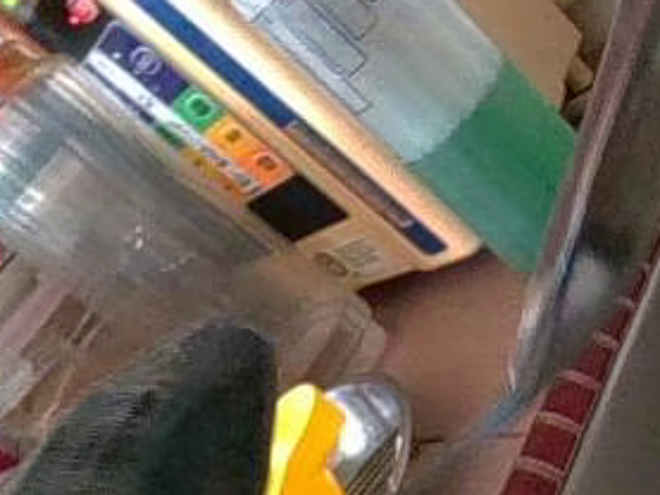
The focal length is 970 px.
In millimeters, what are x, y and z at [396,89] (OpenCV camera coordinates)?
(25, -57, 346)

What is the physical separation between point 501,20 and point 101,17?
0.578 feet

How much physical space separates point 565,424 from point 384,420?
6.7cm

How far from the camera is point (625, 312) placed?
0.349m

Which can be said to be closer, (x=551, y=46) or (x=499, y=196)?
(x=499, y=196)

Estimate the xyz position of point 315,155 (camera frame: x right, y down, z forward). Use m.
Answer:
(-0.005, -0.039, 0.414)

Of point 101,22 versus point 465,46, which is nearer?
point 465,46

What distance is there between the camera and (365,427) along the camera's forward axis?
351 millimetres

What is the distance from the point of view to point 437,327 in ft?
1.437

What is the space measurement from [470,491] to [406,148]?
0.423ft

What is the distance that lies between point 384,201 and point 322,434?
11.7 cm

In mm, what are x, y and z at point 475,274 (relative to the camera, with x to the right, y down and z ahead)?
(68, 13, 442)

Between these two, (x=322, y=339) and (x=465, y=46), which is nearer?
(x=465, y=46)

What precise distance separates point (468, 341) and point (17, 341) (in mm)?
222

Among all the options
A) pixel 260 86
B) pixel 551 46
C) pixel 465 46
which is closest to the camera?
pixel 465 46

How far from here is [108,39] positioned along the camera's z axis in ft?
1.404

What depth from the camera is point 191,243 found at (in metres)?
0.467

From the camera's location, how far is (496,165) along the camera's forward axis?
0.355m

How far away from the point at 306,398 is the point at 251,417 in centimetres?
26.1

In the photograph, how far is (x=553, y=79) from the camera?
45.2 cm

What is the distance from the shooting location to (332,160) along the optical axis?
16.14 inches

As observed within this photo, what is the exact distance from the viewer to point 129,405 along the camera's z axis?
7.9 cm

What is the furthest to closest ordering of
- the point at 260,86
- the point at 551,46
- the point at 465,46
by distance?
the point at 551,46
the point at 260,86
the point at 465,46
